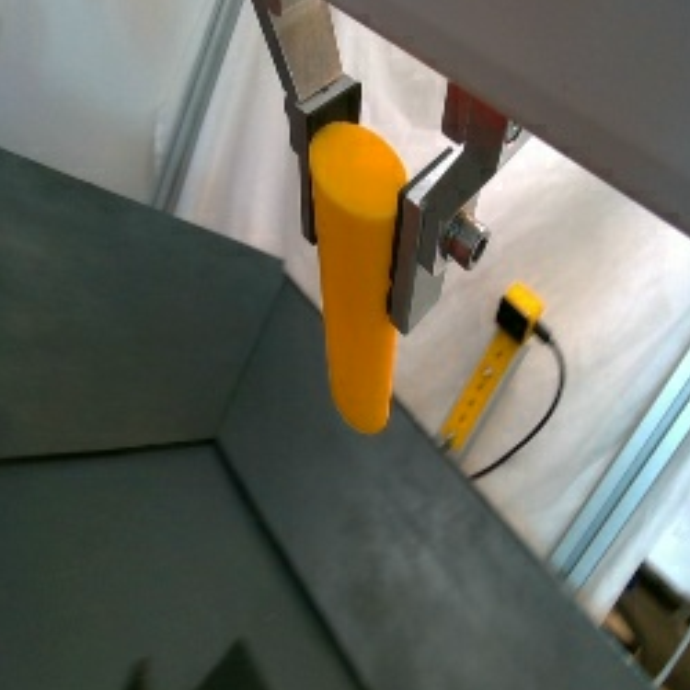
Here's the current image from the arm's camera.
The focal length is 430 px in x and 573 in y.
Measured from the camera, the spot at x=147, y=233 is 48.4 cm away.
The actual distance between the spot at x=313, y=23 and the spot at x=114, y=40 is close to 93.6 cm.
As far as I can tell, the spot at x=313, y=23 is 11.8 cm from the camera.
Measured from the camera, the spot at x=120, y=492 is 41.3 cm away.
